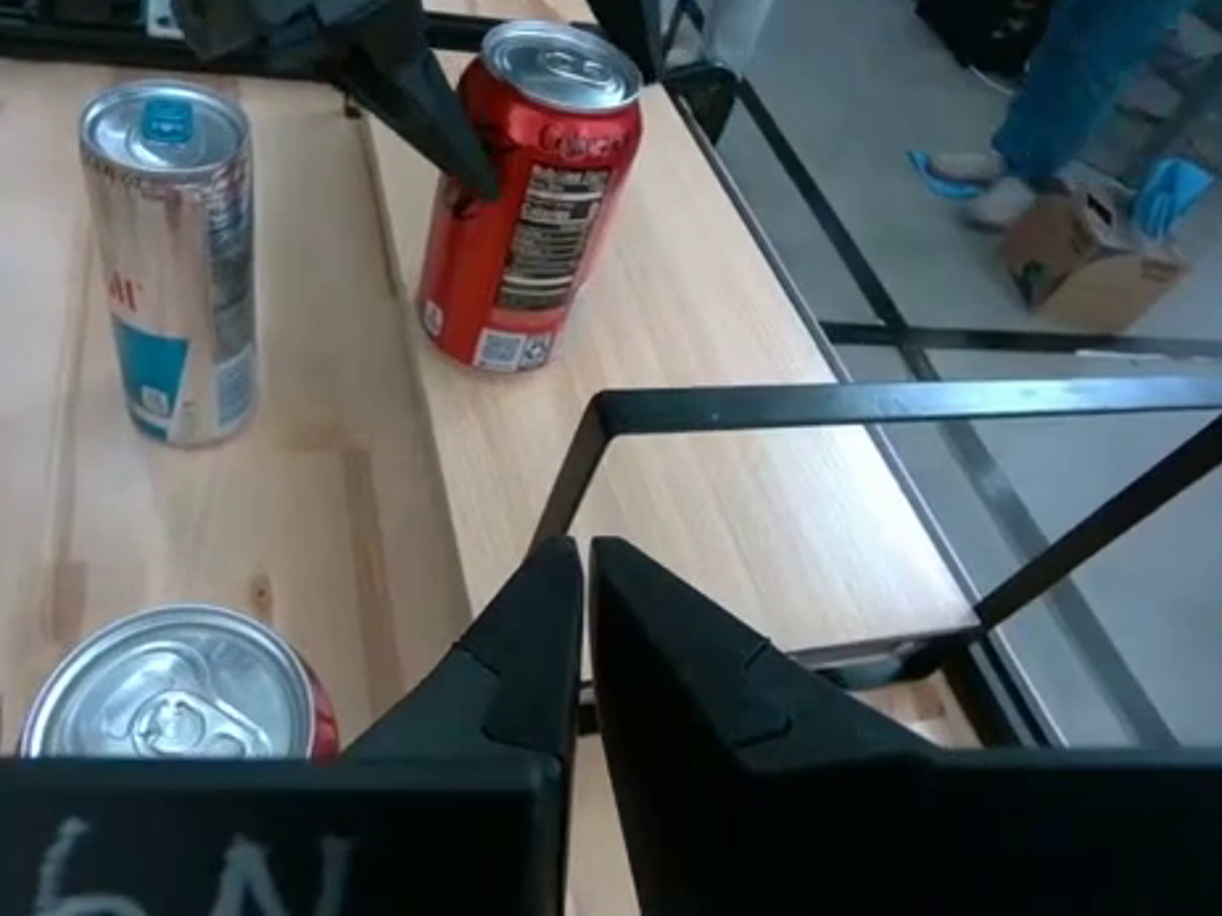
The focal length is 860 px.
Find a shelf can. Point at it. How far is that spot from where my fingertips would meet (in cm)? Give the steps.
Where the fingertips would meet: pixel (600, 579), depth ~ 10.9 cm
Shelf can: pixel (529, 204), depth ~ 28.4 cm
Ahead = object depth - fingertip depth = 28.4 - 10.9 = 17.5 cm
Right of the fingertips ~ -0.7 cm
Down from the fingertips ~ -9.4 cm
Straight-line distance = sqrt(ahead**2 + right**2 + down**2) = sqrt(17.5**2 + (-0.7)**2 + (-9.4)**2) = 19.9 cm
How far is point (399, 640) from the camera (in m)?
0.321
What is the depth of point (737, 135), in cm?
238.0
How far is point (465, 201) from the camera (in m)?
0.293
